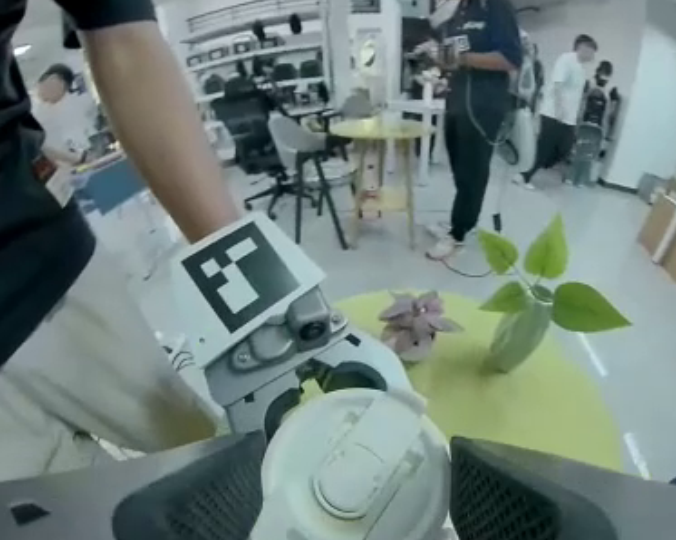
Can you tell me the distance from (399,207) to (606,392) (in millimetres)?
1465

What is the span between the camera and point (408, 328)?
0.308m

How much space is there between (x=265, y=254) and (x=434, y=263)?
155.6 cm

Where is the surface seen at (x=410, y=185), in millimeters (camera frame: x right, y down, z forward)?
(426, -511, 1583)

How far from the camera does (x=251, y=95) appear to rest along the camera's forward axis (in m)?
2.144

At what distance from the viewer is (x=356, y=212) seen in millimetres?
1714

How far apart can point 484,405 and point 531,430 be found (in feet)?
0.218

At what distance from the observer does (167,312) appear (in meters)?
1.386

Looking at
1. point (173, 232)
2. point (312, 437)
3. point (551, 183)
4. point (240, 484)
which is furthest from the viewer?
point (551, 183)

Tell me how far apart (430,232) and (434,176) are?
1232 mm

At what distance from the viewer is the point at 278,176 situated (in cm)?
226.2

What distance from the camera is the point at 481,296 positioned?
4.426 ft

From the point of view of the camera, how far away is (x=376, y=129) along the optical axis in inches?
54.34

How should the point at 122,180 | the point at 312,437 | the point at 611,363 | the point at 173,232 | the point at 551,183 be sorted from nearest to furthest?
1. the point at 312,437
2. the point at 611,363
3. the point at 122,180
4. the point at 173,232
5. the point at 551,183

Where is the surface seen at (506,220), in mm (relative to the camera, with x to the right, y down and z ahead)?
(1368, -440, 2004)

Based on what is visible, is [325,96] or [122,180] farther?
[325,96]

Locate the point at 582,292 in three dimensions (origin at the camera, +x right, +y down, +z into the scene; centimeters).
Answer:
(21.7, 1.4, 18.9)

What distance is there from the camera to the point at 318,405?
4.44 inches

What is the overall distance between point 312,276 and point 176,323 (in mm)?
1443

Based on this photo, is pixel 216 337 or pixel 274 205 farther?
pixel 274 205

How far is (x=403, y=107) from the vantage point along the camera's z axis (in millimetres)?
2399

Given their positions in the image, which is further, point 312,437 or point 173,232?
point 173,232

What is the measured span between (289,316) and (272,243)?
48 millimetres
